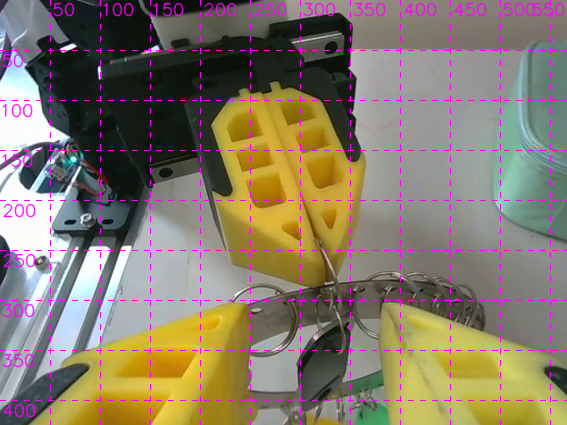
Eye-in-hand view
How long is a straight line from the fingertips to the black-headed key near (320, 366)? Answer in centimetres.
3.1
